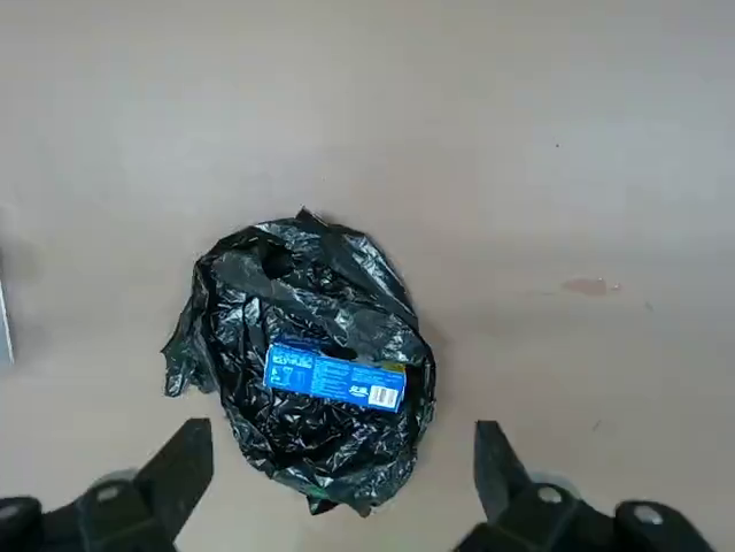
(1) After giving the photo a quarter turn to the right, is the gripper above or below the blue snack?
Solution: below
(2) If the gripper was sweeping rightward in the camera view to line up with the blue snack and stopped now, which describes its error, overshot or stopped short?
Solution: overshot
